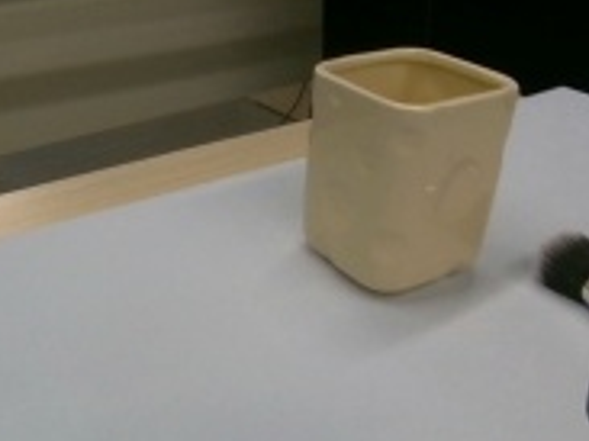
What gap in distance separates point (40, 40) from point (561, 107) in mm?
1160

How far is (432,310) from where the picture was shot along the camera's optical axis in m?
0.376

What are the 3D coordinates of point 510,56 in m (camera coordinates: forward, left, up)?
(1.248, -0.355, 0.275)

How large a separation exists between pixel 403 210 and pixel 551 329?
0.097m

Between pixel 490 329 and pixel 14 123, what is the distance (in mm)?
1376

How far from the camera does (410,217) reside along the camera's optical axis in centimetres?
35.5

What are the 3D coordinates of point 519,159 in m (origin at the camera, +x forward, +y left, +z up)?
(0.551, -0.164, 0.045)

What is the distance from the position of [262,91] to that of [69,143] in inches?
21.01

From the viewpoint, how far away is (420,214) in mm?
355

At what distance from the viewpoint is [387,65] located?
1.327ft

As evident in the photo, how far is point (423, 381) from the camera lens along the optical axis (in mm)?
327

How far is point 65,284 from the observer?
372 millimetres

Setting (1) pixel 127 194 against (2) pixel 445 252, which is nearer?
(2) pixel 445 252

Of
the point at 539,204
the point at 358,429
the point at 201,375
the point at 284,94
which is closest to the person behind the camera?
the point at 358,429

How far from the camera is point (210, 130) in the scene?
1.765m

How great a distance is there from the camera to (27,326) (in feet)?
1.111

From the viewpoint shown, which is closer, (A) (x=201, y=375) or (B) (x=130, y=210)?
(A) (x=201, y=375)

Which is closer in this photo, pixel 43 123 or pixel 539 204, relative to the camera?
pixel 539 204

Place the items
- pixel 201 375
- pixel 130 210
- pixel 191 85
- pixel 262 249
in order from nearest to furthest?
1. pixel 201 375
2. pixel 262 249
3. pixel 130 210
4. pixel 191 85

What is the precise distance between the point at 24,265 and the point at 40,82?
4.047ft

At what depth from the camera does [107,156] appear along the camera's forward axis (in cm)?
172.4

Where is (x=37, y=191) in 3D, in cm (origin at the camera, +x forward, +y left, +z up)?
(51.1, 19.6, 2.2)

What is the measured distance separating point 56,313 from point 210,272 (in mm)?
90
